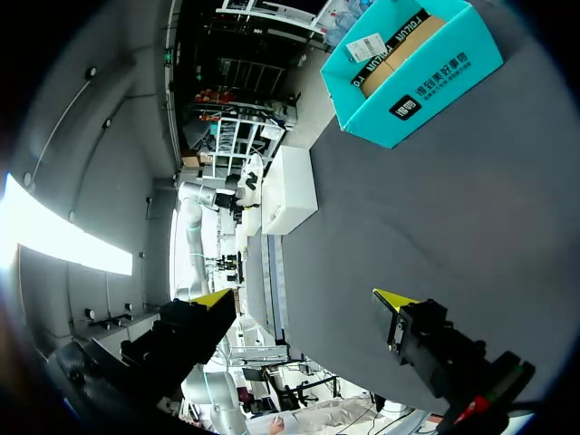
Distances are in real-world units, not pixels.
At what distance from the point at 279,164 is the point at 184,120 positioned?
3493 mm

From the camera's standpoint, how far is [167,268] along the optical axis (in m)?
3.870

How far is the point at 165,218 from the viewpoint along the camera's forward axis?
4.160m

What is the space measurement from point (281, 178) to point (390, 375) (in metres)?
0.812

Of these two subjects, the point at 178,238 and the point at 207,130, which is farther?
the point at 178,238

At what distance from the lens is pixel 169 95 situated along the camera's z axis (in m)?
2.332

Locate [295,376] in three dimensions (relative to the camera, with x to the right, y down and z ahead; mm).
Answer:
(-151, 2928, 2761)

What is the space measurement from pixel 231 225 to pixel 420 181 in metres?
4.734

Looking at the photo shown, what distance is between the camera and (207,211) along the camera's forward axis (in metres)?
4.769

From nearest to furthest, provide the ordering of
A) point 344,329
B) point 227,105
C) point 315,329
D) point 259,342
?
point 344,329 < point 315,329 < point 259,342 < point 227,105

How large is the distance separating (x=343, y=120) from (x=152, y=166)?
535.6 cm

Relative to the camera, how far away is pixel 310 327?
2.545 ft

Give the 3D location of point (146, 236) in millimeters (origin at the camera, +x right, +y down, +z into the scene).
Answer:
(-4185, 347, 3778)

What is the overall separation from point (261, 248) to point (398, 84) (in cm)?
164.3

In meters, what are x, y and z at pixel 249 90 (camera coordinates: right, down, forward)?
(-1.104, -2.709, 3.082)

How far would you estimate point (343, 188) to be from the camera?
611 mm

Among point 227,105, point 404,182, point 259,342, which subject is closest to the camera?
point 404,182

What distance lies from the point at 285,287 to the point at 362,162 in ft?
2.762

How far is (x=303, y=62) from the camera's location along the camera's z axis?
3.089 metres

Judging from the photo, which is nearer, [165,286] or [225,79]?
[165,286]

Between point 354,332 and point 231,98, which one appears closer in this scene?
point 354,332

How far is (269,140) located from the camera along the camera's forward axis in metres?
4.340

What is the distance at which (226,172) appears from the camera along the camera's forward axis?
494.7cm
